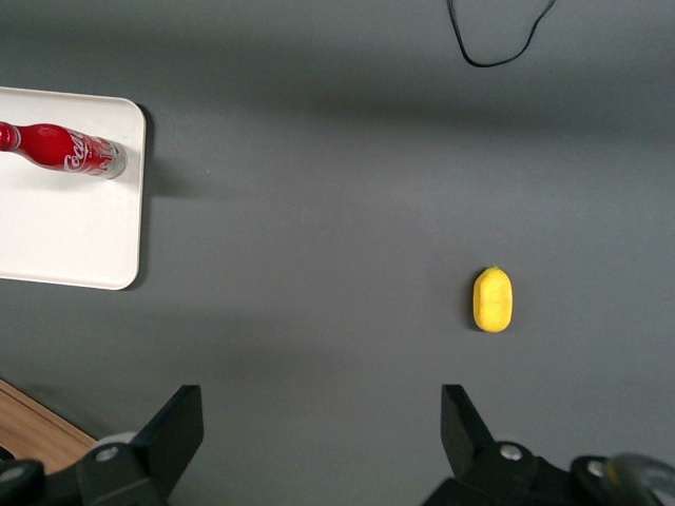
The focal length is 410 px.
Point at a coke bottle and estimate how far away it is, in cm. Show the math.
Position in the image: (64, 152)
Edge pixels: (59, 169), (65, 128)
Size in the image = sqrt((65 - 59)^2 + (169 - 128)^2) = 41 px
Actual size: about 4.8 cm
Depth = focal length * actual size / size in the image = 410 * 4.8 / 41 = 48.0 cm
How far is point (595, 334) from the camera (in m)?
0.571
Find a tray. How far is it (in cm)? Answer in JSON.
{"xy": [62, 226], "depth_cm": 57.6}
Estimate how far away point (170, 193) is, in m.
0.569
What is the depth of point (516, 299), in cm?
56.9
